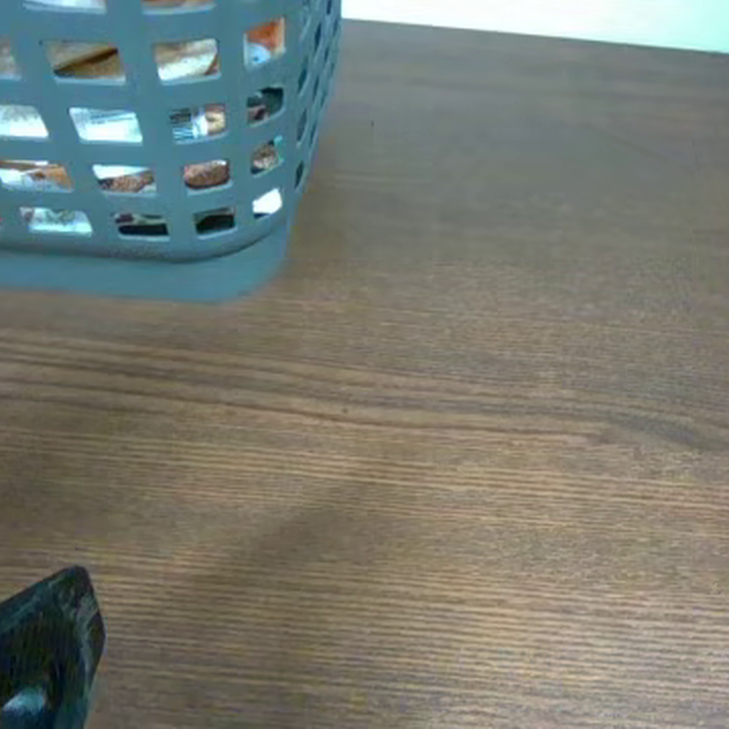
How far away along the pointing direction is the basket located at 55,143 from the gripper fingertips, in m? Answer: 0.173 m
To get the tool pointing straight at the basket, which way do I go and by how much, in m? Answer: Left by 0.134 m, then up by 0.045 m
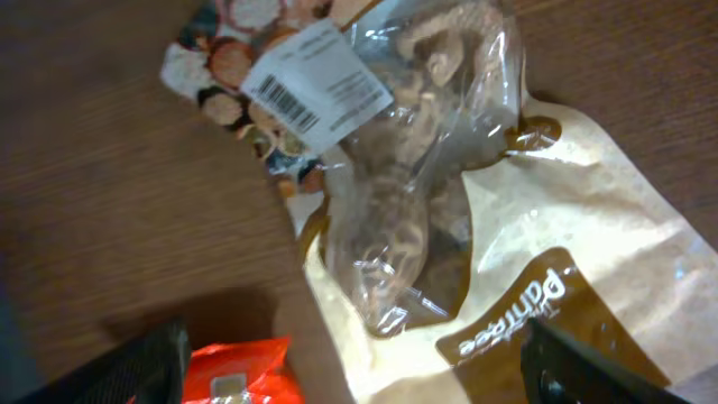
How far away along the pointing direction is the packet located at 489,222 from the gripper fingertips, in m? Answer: 0.057 m
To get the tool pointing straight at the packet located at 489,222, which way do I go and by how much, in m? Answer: Right by 0.053 m, then up by 0.003 m
